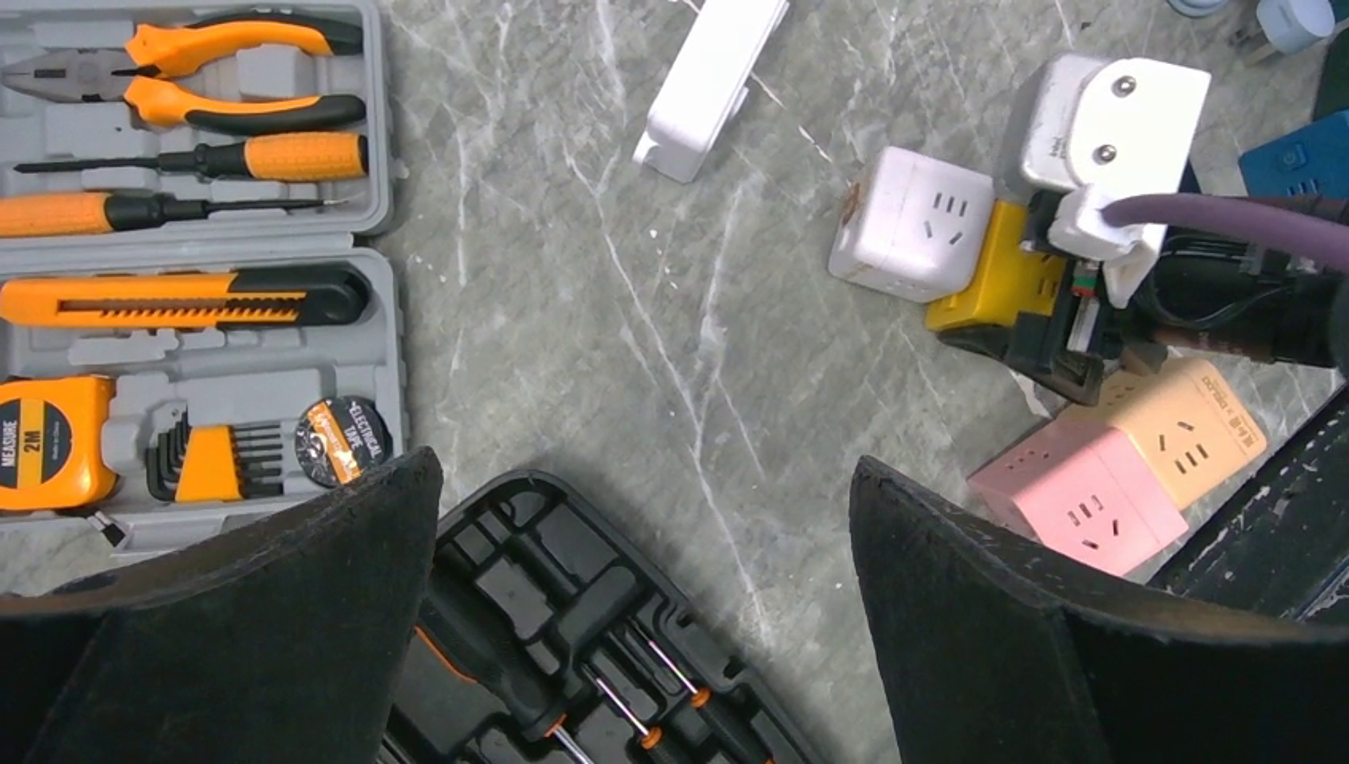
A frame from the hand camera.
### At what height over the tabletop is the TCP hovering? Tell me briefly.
The tips are 0.208 meters up.

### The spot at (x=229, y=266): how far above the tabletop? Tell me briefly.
Its height is 0.021 meters.

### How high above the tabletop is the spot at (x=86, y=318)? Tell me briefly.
It's 0.023 meters up.

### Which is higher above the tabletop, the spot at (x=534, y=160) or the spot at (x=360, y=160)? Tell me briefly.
The spot at (x=360, y=160) is higher.

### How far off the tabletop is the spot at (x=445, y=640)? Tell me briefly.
It's 0.037 meters up.

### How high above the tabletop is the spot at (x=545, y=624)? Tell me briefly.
Its height is 0.023 meters.

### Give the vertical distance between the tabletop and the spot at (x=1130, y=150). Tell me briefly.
It's 0.180 meters up.

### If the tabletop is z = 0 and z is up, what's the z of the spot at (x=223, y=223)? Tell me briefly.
Its height is 0.021 meters.

